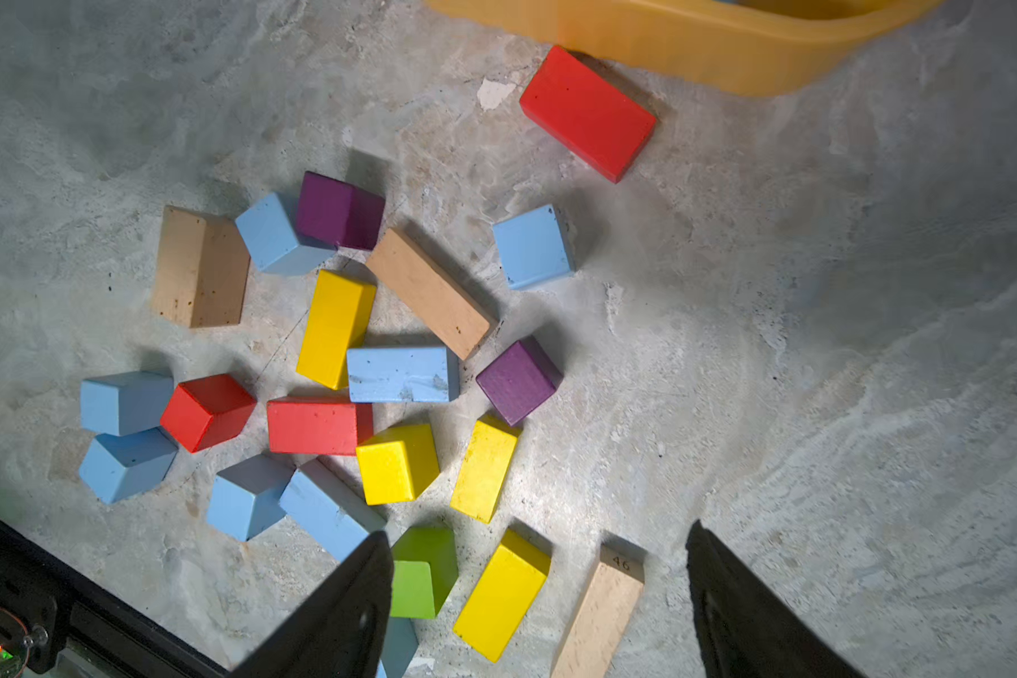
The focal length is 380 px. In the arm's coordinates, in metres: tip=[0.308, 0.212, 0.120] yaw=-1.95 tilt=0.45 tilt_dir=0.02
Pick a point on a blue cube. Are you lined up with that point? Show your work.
Blue cube: pixel (248, 486)
Going straight down, the gripper lands at: (571, 422)
Error right in the image ≈ -0.185 m
Error up in the image ≈ -0.038 m
Image right, in the arm's axes = (cos(yaw), sin(yaw)) = (cos(-1.95), sin(-1.95)) = (-0.370, -0.929)
Image up, in the arm's axes = (-sin(yaw), cos(yaw)) = (0.929, -0.370)
Move = error right · image right + error up · image up = -0.185 · (-0.370, -0.929) + (-0.038) · (0.929, -0.370) = (0.033, 0.186) m
New position = tip + move = (0.308, 0.212) + (0.033, 0.186) = (0.341, 0.398) m
Distance to move = √(0.033² + 0.186²) = 0.189 m
Lined up (within 0.02 m)? 0.189 ≥ 0.02, so no
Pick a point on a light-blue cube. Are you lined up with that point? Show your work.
Light-blue cube: pixel (286, 252)
Going straight down, the gripper lands at: (571, 422)
Error right in the image ≈ -0.149 m
Error up in the image ≈ 0.086 m
Image right, in the arm's axes = (cos(yaw), sin(yaw)) = (cos(-1.95), sin(-1.95)) = (-0.370, -0.929)
Image up, in the arm's axes = (-sin(yaw), cos(yaw)) = (0.929, -0.370)
Move = error right · image right + error up · image up = -0.149 · (-0.370, -0.929) + 0.086 · (0.929, -0.370) = (0.135, 0.107) m
New position = tip + move = (0.308, 0.212) + (0.135, 0.107) = (0.443, 0.319) m
Distance to move = √(0.135² + 0.107²) = 0.172 m
Lined up (within 0.02 m)? 0.172 ≥ 0.02, so no
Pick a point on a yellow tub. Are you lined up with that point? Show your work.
Yellow tub: pixel (756, 48)
Going straight down, the gripper lands at: (571, 422)
Error right in the image ≈ 0.067 m
Error up in the image ≈ 0.142 m
Image right, in the arm's axes = (cos(yaw), sin(yaw)) = (cos(-1.95), sin(-1.95)) = (-0.370, -0.929)
Image up, in the arm's axes = (-sin(yaw), cos(yaw)) = (0.929, -0.370)
Move = error right · image right + error up · image up = 0.067 · (-0.370, -0.929) + 0.142 · (0.929, -0.370) = (0.107, -0.115) m
New position = tip + move = (0.308, 0.212) + (0.107, -0.115) = (0.415, 0.097) m
Distance to move = √(0.107² + (-0.115)²) = 0.157 m
Lined up (within 0.02 m)? 0.157 ≥ 0.02, so no
